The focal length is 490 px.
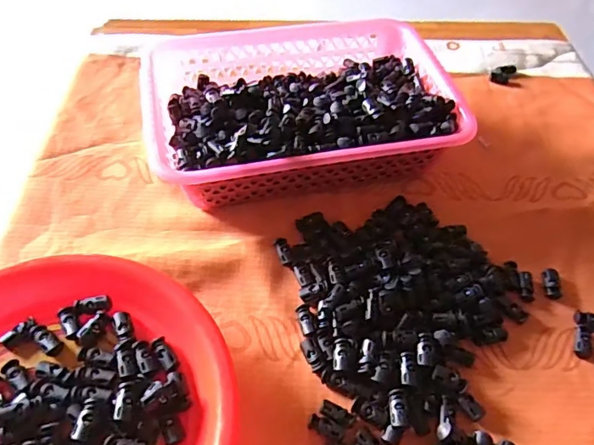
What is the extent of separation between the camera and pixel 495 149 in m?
0.551

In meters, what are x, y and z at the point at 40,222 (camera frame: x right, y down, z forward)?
(-0.245, 0.000, 0.469)

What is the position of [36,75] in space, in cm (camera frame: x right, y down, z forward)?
(-74.3, -41.9, 139.8)

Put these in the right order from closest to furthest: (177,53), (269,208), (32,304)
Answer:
(32,304) < (269,208) < (177,53)

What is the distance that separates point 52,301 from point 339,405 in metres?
0.241

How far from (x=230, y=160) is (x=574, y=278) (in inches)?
12.93

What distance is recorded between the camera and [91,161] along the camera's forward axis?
1.705 feet

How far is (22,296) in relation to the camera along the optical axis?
0.384 meters

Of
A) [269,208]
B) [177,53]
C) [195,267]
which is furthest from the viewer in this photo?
[177,53]

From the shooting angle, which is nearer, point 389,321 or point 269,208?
point 389,321

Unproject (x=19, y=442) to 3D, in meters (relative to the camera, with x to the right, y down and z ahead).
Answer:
(-0.182, 0.145, 0.323)

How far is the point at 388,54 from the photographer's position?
0.587 meters

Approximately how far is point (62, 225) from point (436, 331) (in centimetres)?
35.4

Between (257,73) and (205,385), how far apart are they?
1.192 ft

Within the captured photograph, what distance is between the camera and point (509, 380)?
39.3 centimetres

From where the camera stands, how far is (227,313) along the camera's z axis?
419mm

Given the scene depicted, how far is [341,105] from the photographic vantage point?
0.468 metres

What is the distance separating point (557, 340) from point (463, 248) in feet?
0.353

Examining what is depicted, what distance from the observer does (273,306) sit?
0.424m

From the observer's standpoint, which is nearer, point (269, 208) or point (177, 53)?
point (269, 208)

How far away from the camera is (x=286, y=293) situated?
430mm

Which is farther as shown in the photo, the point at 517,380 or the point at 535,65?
the point at 535,65

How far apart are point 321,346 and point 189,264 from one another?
137mm
